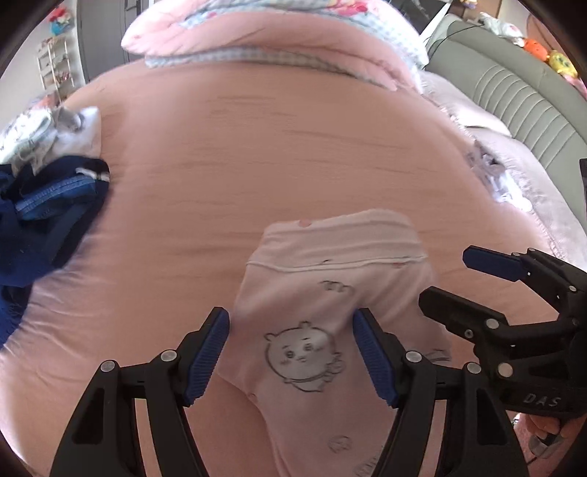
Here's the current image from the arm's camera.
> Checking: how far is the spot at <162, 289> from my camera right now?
About 5.4 inches.
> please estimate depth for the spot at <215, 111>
About 10.8 inches.
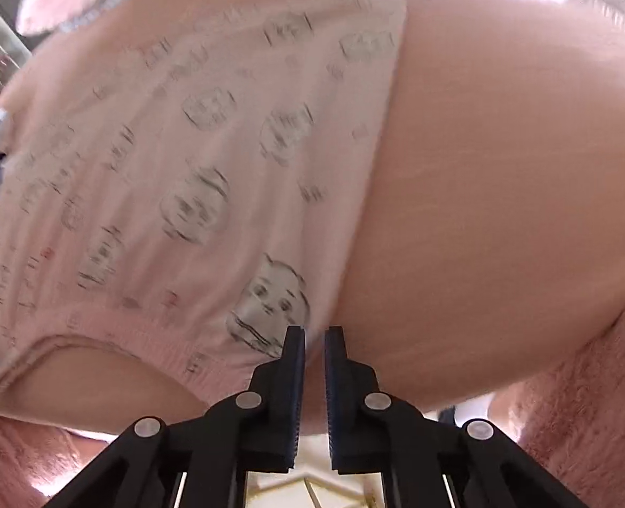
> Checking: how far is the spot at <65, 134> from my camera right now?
About 9.7 inches.
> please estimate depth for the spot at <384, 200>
About 5.3 inches.
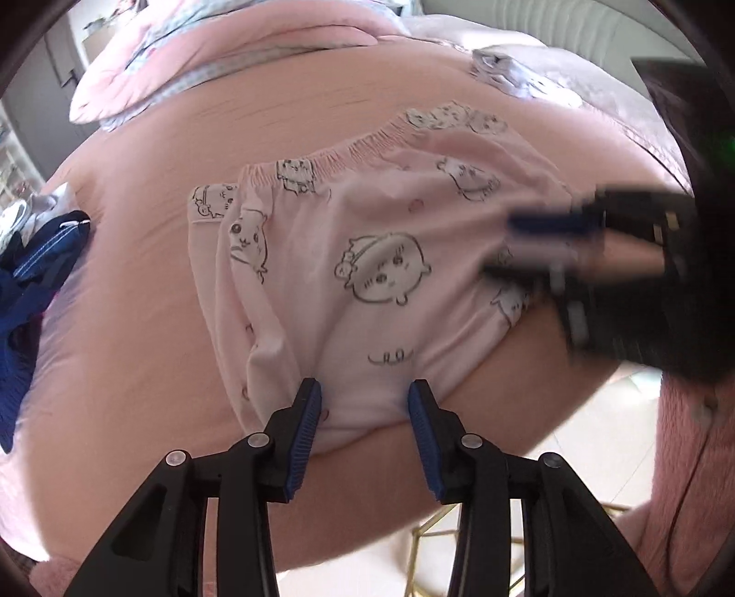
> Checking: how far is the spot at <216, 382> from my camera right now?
About 5.0 inches.
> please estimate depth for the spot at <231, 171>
About 8.1 inches.
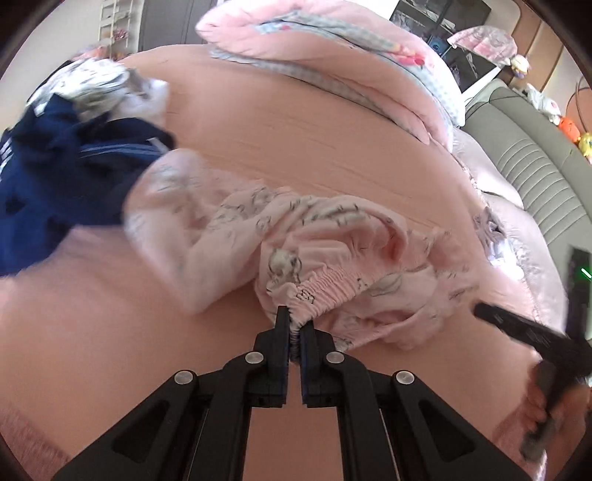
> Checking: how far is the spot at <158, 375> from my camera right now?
About 4.8 inches.
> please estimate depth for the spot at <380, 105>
About 21.2 inches.
